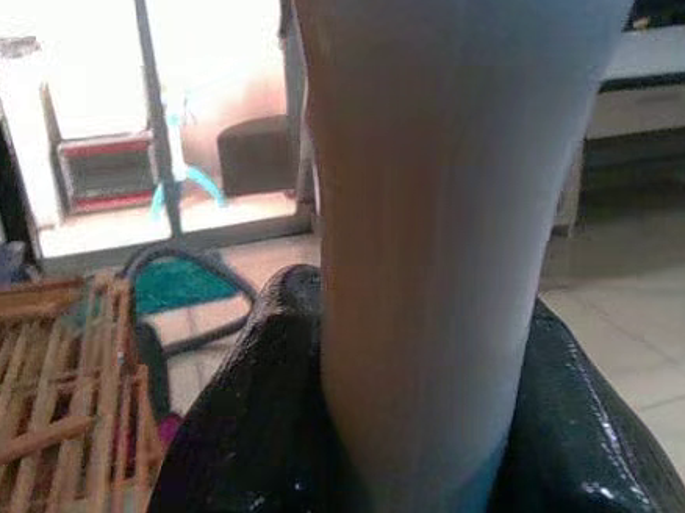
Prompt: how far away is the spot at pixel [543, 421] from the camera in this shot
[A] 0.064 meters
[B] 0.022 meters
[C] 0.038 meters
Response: A

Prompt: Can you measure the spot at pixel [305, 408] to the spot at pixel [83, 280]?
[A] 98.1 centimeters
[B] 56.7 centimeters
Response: A

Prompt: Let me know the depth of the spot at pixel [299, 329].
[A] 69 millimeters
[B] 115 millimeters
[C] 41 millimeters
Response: A

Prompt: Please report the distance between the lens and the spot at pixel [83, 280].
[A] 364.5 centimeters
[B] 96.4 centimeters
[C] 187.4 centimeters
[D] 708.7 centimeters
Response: B

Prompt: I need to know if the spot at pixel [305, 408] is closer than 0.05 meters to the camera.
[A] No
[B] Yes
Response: A

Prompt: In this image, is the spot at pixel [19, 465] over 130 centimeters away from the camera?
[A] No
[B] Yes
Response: A

